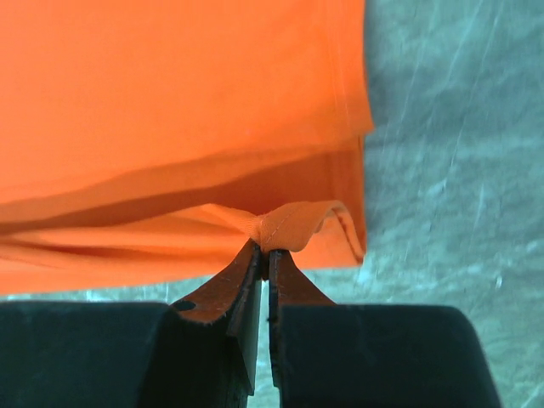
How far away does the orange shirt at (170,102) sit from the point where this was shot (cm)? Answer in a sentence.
Seen from the camera, the orange shirt at (170,102) lies at a depth of 20 cm.

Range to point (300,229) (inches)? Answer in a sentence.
Along the camera's viewing axis, point (300,229) is 6 in out.

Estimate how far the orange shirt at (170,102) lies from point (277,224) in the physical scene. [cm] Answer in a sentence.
The Euclidean distance from point (277,224) to the orange shirt at (170,102) measures 11 cm.

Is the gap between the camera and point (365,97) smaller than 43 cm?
yes

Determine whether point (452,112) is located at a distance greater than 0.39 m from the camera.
no

